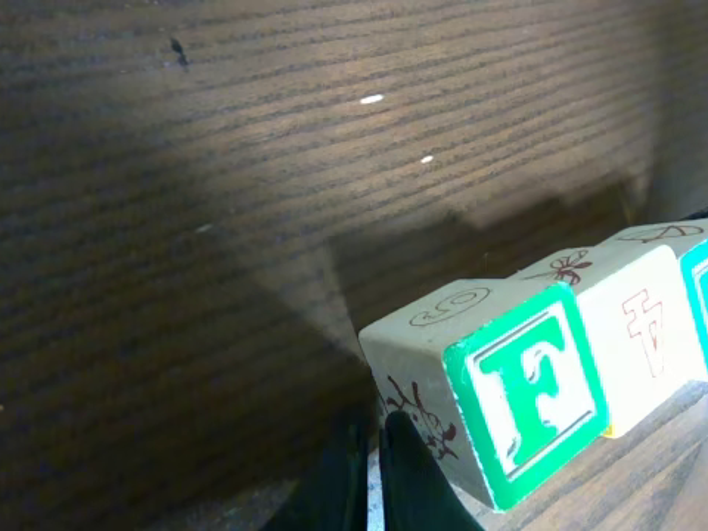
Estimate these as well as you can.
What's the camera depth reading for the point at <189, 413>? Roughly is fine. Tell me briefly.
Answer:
86 mm.
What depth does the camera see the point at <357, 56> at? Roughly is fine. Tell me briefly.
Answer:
Looks like 102 mm.
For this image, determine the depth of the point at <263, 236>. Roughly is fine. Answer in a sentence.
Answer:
That's 92 mm.
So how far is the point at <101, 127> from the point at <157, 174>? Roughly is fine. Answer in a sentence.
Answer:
I'd say 11 mm.
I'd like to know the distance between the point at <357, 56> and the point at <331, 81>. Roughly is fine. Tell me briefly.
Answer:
About 9 mm, straight-line.
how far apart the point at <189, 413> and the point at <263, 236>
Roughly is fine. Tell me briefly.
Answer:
About 34 mm apart.
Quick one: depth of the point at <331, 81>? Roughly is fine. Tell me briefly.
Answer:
Maybe 99 mm.
